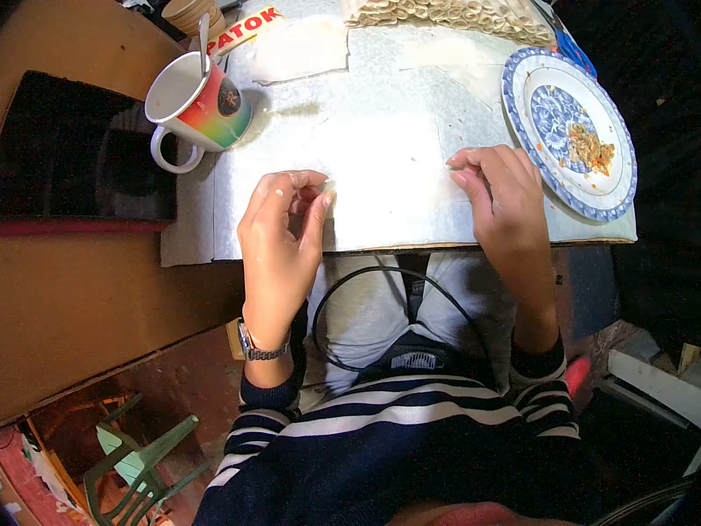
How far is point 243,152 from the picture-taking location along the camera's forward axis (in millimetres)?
256

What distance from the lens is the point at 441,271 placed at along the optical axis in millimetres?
421

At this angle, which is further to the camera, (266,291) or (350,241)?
(350,241)

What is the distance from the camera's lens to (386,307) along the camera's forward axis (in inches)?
15.72

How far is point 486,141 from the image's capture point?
23.0cm

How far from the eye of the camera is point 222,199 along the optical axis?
0.260 metres

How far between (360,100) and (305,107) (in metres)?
0.058

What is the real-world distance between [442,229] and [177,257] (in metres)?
0.287

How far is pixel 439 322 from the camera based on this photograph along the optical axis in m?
0.414

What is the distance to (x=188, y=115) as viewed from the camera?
17.4 centimetres

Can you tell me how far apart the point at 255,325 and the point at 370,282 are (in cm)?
19.4

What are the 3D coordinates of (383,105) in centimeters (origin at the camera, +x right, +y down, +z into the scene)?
(3.6, -16.0, 23.9)

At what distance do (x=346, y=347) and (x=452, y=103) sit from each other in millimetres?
352

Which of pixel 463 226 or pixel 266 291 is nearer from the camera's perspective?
pixel 266 291

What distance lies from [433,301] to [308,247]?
29.3 centimetres

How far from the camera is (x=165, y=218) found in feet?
0.874

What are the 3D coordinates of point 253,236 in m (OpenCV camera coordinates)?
(-0.068, -0.019, 0.180)

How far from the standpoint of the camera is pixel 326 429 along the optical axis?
0.753 feet

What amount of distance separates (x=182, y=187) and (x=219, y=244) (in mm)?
92

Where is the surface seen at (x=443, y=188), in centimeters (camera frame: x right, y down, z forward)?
(8.8, -7.0, 23.6)
